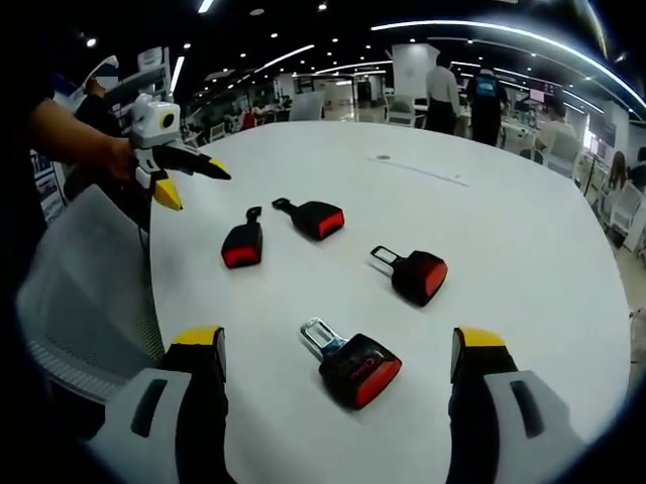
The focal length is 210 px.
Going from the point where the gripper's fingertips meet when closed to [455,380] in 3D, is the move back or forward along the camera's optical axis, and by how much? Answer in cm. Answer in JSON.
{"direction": "back", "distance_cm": 5.5}

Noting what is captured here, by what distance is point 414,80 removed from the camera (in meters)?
3.403

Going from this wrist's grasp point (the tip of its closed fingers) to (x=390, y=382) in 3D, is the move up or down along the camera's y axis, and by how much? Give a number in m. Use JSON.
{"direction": "down", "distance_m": 0.056}

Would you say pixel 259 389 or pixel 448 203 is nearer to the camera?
pixel 259 389

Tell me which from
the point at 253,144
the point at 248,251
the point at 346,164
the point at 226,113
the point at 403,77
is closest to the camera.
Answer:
the point at 248,251

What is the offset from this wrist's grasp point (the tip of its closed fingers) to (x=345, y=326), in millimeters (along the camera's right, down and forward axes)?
(12, 23, 66)

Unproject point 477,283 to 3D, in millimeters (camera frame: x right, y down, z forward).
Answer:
(178, 55, 207)

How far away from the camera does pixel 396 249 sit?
272mm

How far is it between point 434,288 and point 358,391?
0.126 metres

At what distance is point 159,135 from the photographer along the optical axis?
20.3cm

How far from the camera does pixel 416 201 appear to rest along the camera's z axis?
37.4cm

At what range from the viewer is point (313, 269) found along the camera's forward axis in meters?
0.257

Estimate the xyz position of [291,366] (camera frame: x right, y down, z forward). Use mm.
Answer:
(-33, 113, 160)

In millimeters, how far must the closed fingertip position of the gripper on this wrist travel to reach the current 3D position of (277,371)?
81

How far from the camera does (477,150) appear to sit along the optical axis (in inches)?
28.42

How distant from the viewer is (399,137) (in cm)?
85.8

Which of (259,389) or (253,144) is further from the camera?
(253,144)

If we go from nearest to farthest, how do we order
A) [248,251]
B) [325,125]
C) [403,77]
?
[248,251] → [325,125] → [403,77]

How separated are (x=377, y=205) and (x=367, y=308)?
21.4 centimetres

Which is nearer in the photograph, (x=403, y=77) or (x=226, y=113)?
(x=403, y=77)

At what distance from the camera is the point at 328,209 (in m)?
0.308

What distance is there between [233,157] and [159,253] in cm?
67.9

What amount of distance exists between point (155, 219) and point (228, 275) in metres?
0.407

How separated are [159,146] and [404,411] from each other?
0.424m

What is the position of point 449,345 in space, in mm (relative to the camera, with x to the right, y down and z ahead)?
(112, 100, 157)

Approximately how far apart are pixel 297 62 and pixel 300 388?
7078 mm

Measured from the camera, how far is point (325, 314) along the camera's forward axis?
205 mm
